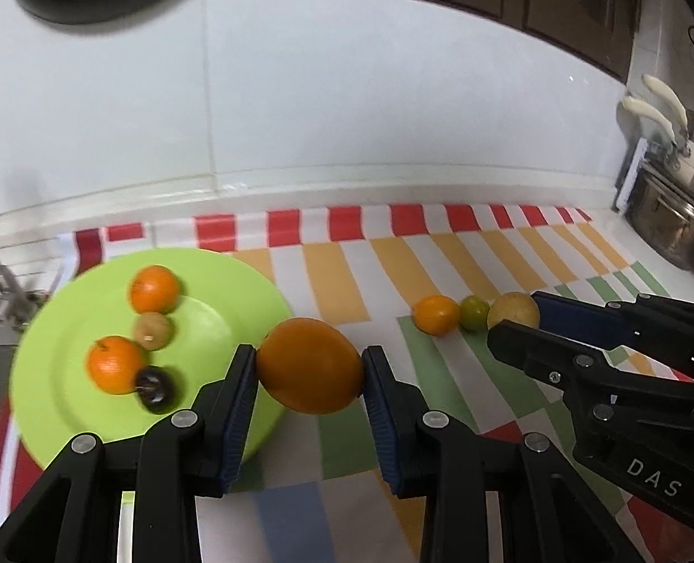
Check if the surface at (361, 425) is closer to camera than the large orange at pixel (311, 365). True or false?
False
I'd like to know the distance between the large orange at pixel (311, 365) and the green plate at pixel (48, 390).
0.208 metres
Depth of the green plate at pixel (48, 390) from the viewer?
0.165 metres
How far is the surface at (513, 125) from me, looking through this camera?
0.382 metres
camera to the surface at (26, 346) longer than camera to the surface at (108, 204)? True or false?
False
how far away is the surface at (196, 351) from the camera in this shot
0.225 metres
